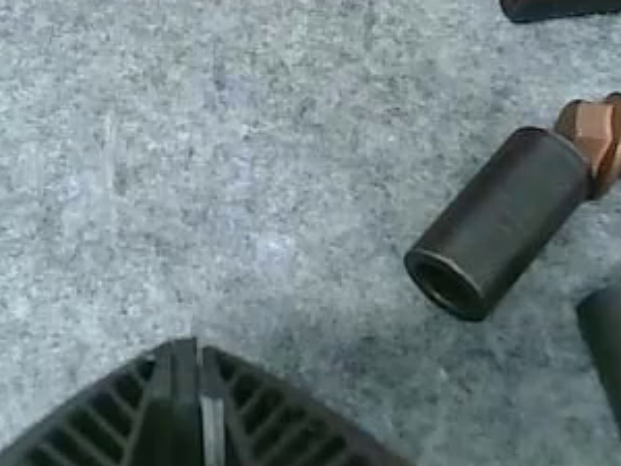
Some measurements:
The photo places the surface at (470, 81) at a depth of 7.7 inches.
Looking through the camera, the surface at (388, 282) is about 7.0 inches away.
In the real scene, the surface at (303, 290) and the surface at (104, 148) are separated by 2.0 inches, point to point.
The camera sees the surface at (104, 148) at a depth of 7.3 inches.
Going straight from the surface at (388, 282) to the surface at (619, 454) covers 1.9 inches.
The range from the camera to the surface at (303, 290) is 6.9 inches.
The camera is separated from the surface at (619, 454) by 6.5 inches.
